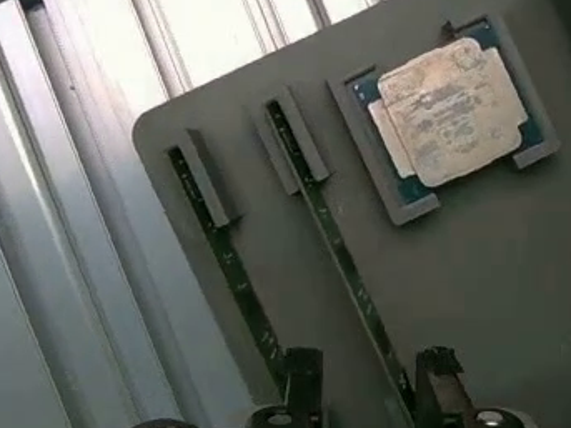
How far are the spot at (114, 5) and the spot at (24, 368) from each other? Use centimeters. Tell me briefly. Around 14.0 cm.
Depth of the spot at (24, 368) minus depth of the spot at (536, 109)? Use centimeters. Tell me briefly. Roughly 3.5 cm.
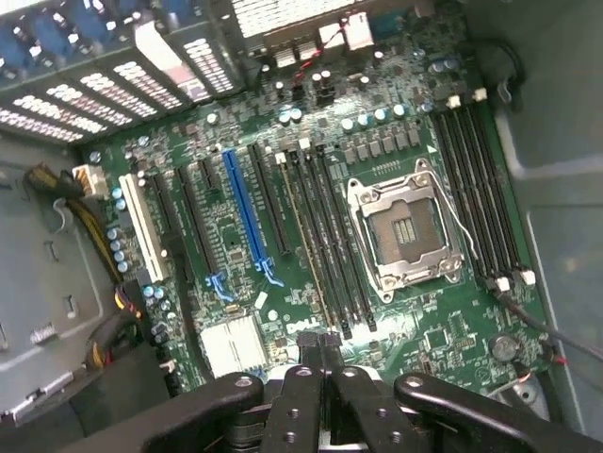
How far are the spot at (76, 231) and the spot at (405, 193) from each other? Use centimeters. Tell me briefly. Around 25.3 cm.
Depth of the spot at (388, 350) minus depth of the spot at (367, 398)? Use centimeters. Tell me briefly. Roughly 21.4 cm.
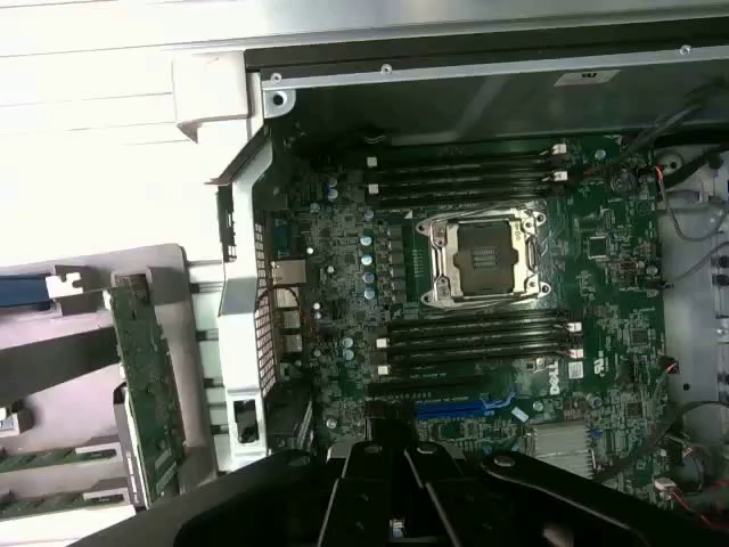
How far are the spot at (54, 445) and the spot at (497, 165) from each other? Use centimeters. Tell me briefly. Around 42.2 cm.
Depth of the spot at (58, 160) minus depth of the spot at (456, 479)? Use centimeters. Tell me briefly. Roughly 27.3 cm.
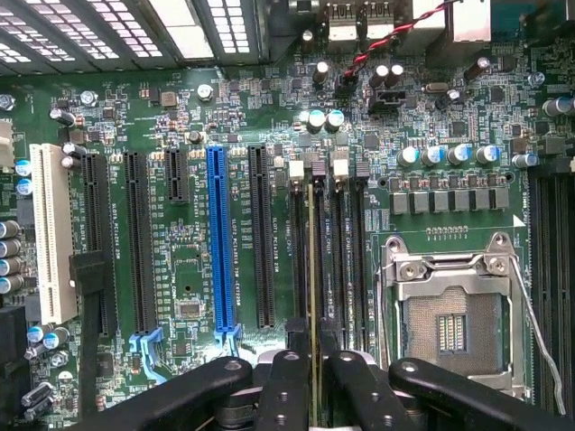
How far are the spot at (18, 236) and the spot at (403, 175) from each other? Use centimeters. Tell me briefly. Around 20.0 cm.
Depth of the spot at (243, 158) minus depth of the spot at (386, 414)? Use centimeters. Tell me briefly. Roughly 10.7 cm.
